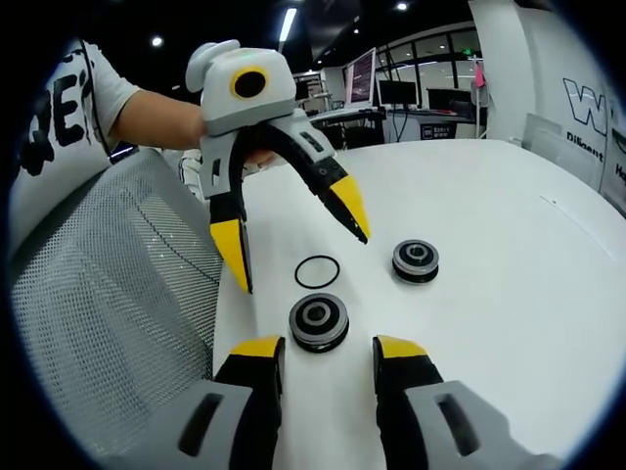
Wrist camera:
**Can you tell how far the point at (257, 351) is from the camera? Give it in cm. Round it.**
About 9 cm.

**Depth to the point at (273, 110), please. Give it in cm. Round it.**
Roughly 14 cm.

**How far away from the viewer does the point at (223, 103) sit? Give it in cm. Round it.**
The depth is 11 cm.

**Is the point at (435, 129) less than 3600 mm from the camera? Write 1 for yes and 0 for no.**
1

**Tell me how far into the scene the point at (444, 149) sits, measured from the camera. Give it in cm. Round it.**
Roughly 48 cm.

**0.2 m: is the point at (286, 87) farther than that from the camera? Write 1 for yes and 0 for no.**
0

